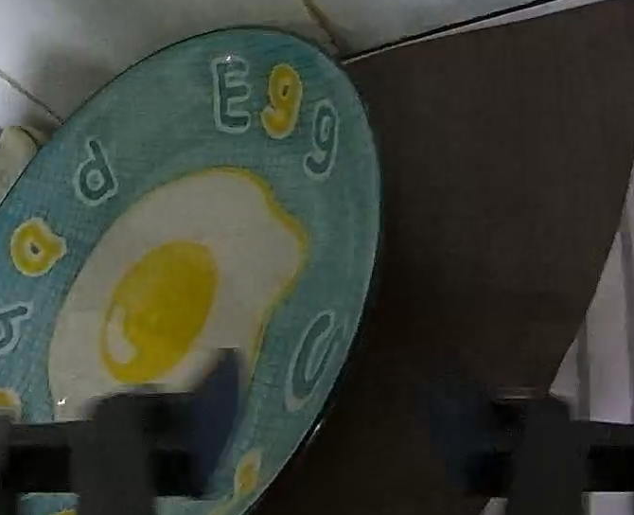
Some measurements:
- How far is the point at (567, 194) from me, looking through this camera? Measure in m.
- 0.177m
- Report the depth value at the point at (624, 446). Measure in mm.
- 82mm
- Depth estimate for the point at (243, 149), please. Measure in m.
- 0.244m
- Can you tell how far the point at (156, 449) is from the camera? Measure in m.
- 0.085m
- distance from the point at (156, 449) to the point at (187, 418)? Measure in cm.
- 0.8cm
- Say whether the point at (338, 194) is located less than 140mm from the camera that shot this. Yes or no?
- no
